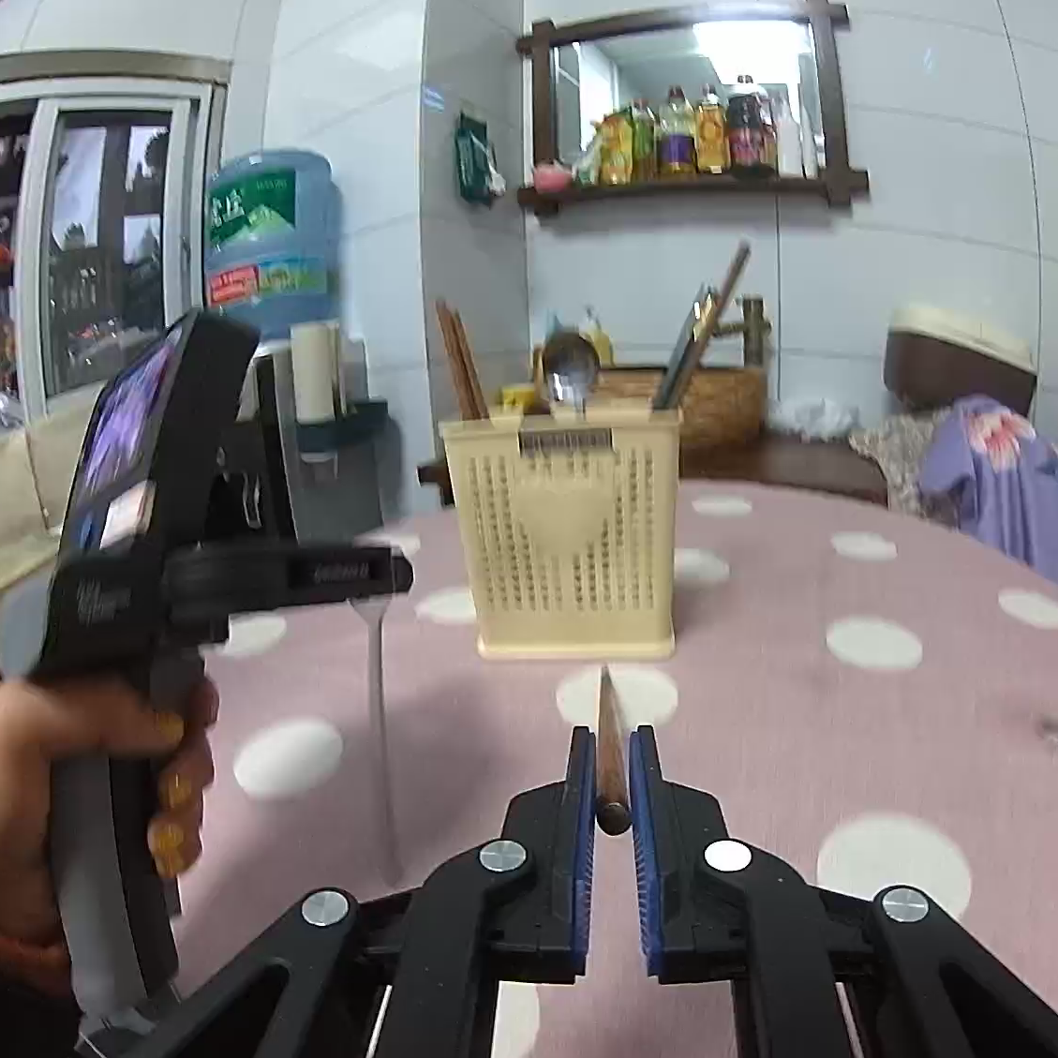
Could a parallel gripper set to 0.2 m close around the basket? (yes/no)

Yes.

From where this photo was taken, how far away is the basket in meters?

0.346

